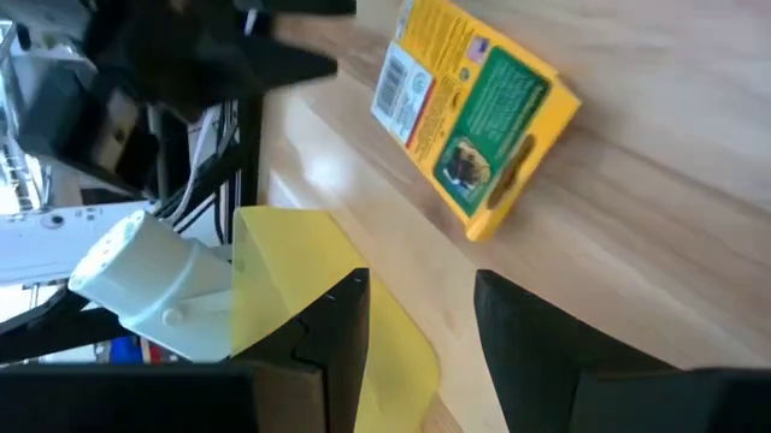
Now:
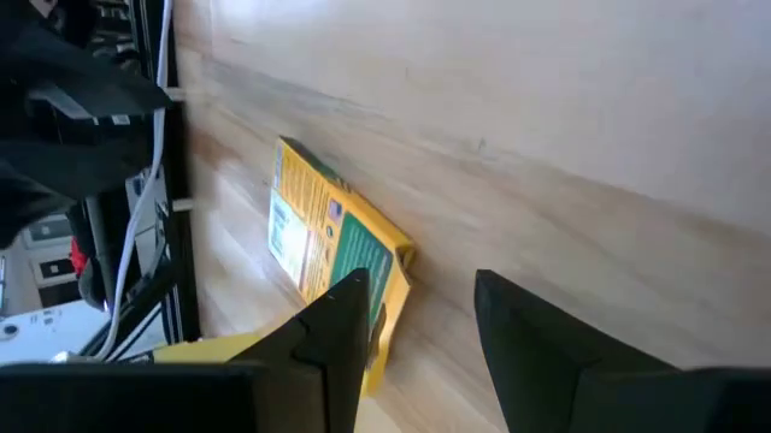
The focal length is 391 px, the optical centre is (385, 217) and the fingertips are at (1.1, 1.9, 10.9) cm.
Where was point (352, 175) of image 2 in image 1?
[497, 14]
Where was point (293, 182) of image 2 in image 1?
[423, 27]
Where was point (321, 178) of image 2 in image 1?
[464, 15]
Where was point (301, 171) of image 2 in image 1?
[438, 12]
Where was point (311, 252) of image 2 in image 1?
[432, 101]
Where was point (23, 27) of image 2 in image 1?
out of view
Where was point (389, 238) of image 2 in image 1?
[547, 67]
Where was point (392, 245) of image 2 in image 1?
[551, 73]
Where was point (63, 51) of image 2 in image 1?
out of view
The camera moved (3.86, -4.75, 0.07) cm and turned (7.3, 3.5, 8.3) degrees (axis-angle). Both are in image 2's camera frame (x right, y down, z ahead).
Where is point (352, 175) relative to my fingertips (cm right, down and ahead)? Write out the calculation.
Same point in image 1: (497, 14)
Lens distortion: small
Without the rotation = (497, 14) rotated by (-7.3, -3.5, -8.3) degrees = (441, 64)
Disparity in y = 64 - 175 = -111 px
Pixels from centre = 64 - 217 = -153 px
Depth = (focal length * move down - pixels from centre * move ahead) / disparity = (391 * (-4.75) - (-153) * 0.07) / (-111) = (-1857.25 - (-10.71)) / (-111) = -1846.54 / (-111) = 16.6 cm
Right of the camera = (x - centre x) * depth / focal length = (352 - 385) * 16.6 / 391 = -1.4 cm
Down from the camera = (y - centre y) * depth / focal length = (175 - 217) * 16.6 / 391 = -1.8 cm
Offset = (right, down, depth) - fingertips = (-1.4, -1.8, 16.6) - (1.1, 1.9, 10.9) = (-2.5, -3.7, 5.7) cm
Would the fingertips close on that exact spot? no
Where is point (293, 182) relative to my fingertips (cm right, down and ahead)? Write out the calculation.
Same point in image 1: (423, 27)
Lens distortion: small
Without the rotation = (423, 27) rotated by (-7.3, -3.5, -8.3) degrees = (375, 84)
Disparity in y = 84 - 182 = -98 px
Pixels from centre = 84 - 217 = -133 px
Depth = (focal length * move down - pixels from centre * move ahead) / disparity = (391 * (-4.75) - (-133) * 0.07) / (-98) = (-1857.25 - (-9.31)) / (-98) = -1847.94 / (-98) = 18.9 cm
Right of the camera = (x - centre x) * depth / focal length = (293 - 385) * 18.9 / 391 = -4.4 cm
Down from the camera = (y - centre y) * depth / focal length = (182 - 217) * 18.9 / 391 = -1.7 cm
Offset = (right, down, depth) - fingertips = (-4.4, -1.7, 18.9) - (1.1, 1.9, 10.9) = (-5.5, -3.6, 8.0) cm
Would the fingertips close on that exact spot? no
